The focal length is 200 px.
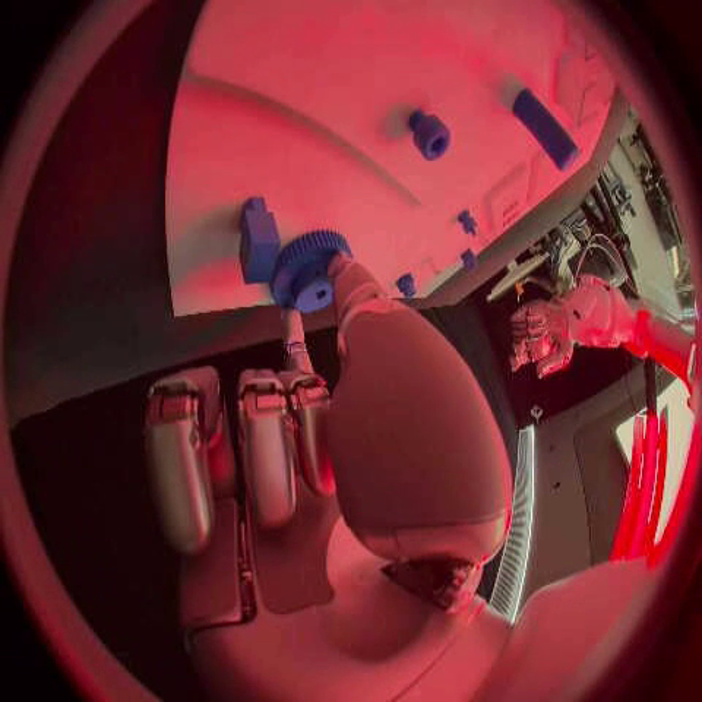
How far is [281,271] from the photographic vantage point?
4.13 inches

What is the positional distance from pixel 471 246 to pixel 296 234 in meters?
0.268

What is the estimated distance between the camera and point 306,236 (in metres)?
0.103

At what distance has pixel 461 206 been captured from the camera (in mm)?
144

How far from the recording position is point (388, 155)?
0.071m

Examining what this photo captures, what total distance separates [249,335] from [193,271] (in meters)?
0.097

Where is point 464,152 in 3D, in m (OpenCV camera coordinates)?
(0.072, -0.097, 0.083)

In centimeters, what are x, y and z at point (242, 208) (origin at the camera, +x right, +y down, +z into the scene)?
(-4.5, -5.0, 7.1)

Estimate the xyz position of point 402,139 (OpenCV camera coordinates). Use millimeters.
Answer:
(26, -77, 68)

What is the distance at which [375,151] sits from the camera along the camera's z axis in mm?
67

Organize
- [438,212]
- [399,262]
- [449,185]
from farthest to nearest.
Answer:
1. [399,262]
2. [438,212]
3. [449,185]

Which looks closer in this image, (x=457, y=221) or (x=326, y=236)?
(x=326, y=236)

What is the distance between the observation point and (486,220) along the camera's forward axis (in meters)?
0.184

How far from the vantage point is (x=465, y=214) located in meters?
0.151

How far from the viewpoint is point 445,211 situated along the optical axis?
0.142 metres

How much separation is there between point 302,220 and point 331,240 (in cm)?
2.0

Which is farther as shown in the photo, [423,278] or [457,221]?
[423,278]

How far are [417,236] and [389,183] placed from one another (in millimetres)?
76

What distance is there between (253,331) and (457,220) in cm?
21.8

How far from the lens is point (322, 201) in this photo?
8.9cm

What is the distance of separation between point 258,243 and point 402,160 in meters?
0.075

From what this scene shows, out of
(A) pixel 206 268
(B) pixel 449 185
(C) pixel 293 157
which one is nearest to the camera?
(C) pixel 293 157
